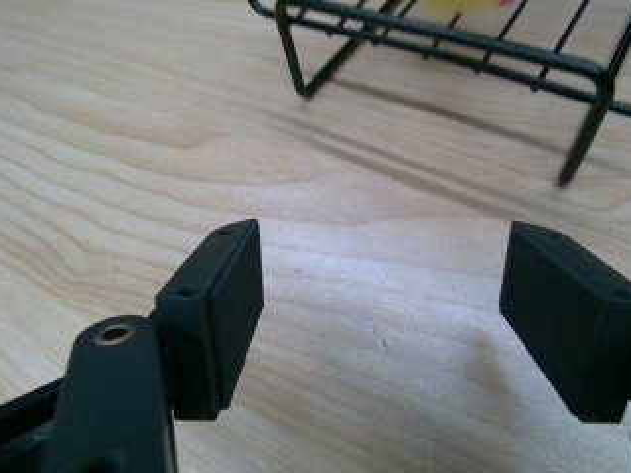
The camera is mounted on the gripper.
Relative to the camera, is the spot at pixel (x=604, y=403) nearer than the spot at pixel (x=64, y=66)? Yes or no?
Yes

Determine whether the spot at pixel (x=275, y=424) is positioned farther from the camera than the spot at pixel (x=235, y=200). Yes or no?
No

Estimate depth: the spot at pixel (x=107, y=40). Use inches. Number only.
9.3

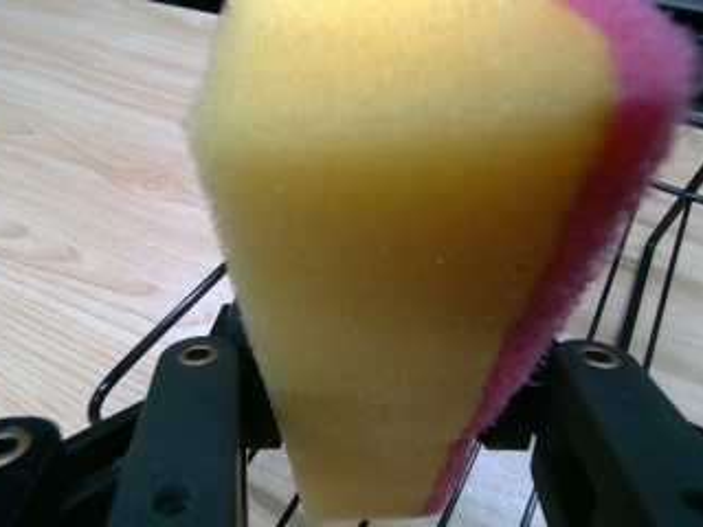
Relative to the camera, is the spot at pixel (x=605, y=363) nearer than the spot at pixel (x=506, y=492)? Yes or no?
Yes

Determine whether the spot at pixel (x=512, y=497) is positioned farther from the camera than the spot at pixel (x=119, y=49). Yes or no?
No

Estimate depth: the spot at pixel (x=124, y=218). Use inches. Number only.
9.5

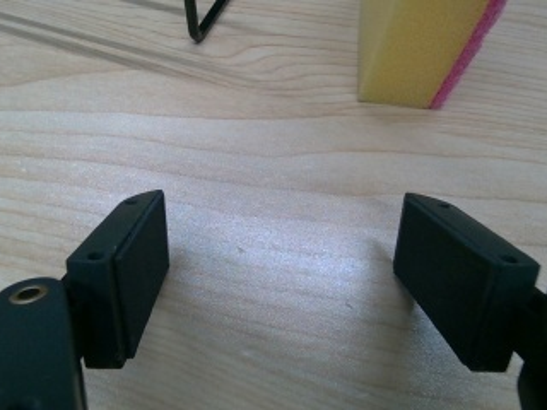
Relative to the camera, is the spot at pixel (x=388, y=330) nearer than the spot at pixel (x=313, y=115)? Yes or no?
Yes

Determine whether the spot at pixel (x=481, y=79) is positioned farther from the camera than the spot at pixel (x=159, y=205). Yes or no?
Yes

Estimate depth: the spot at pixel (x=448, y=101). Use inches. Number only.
5.5

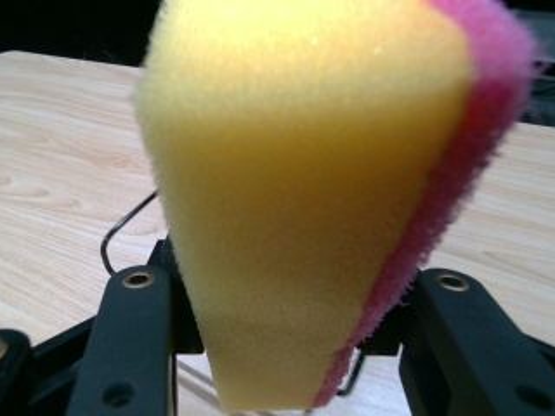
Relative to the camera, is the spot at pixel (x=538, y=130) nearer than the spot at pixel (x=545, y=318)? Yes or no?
No

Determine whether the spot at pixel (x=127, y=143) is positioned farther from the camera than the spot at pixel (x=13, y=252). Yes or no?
Yes

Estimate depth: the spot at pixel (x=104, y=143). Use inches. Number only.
14.4

